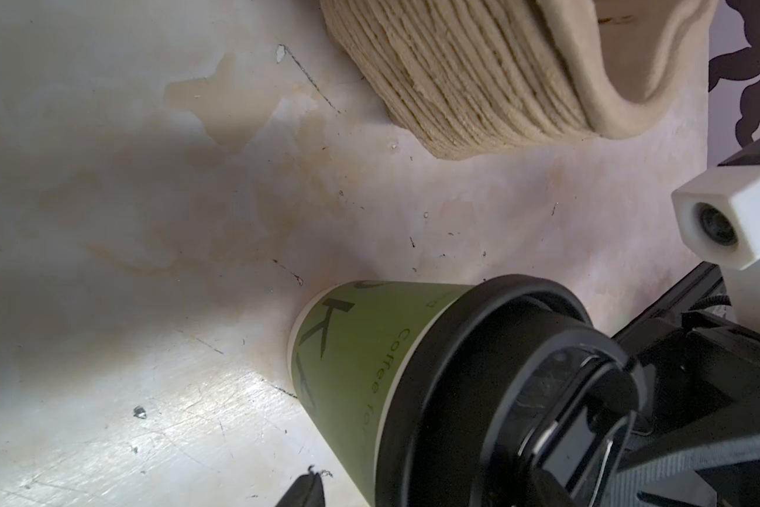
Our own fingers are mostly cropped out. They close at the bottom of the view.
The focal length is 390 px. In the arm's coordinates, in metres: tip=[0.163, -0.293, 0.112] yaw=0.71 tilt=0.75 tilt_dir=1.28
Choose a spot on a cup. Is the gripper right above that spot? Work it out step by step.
Cup: at (357, 359)
Going straight down, the gripper lands at: (416, 501)
Gap right in the picture ≈ 0.004 m
Gap up in the picture ≈ 0.024 m
Picture right, in the arm's axes = (cos(yaw), sin(yaw)) = (cos(0.71), sin(0.71)) = (0.758, 0.652)
Picture up, in the arm's axes = (-sin(yaw), cos(yaw)) = (-0.652, 0.758)
Move = gap right * picture right + gap up * picture up = 0.004 * (0.758, 0.652) + 0.024 * (-0.652, 0.758) = (-0.013, 0.021) m
Target = tip + move = (0.163, -0.293) + (-0.013, 0.021) = (0.150, -0.272) m
Length of the move = sqrt((-0.013)^2 + 0.021^2) = 0.025 m
Lined up (within 0.02 m)? 0.025 >= 0.02, so no
